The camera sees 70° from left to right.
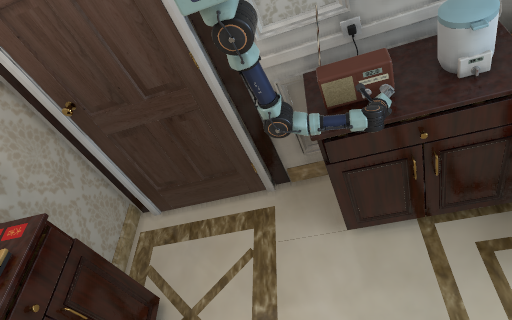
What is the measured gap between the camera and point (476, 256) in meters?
1.71

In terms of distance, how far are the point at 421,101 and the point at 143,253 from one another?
6.358ft

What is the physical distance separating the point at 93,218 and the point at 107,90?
34.07 inches

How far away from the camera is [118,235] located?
8.020ft

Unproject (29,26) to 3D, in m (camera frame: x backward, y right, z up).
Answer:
(-1.595, -0.990, 0.584)

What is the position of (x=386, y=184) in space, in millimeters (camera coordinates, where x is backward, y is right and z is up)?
(-1665, 596, -112)

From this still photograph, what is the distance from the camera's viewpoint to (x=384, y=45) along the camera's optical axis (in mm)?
1678

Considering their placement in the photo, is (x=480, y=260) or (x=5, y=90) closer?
(x=480, y=260)

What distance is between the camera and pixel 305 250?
2041 millimetres

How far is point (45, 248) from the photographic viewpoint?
1.46m

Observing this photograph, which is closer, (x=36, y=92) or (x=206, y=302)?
(x=36, y=92)

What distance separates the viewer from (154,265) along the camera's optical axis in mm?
2345

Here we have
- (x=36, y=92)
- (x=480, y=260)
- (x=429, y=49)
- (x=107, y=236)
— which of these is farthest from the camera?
(x=107, y=236)

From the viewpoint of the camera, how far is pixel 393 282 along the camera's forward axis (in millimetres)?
1766

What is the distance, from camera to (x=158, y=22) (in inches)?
61.70

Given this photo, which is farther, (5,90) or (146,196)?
(146,196)

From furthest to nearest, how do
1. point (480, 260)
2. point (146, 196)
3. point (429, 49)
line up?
1. point (146, 196)
2. point (480, 260)
3. point (429, 49)

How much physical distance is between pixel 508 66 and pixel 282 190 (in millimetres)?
1394

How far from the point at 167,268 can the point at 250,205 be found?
654 mm

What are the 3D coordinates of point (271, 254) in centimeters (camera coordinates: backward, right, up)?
(-209.9, 8.9, -54.4)

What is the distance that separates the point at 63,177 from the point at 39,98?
48.2 centimetres

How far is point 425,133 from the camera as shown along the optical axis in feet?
4.58

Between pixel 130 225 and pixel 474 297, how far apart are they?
2.08m
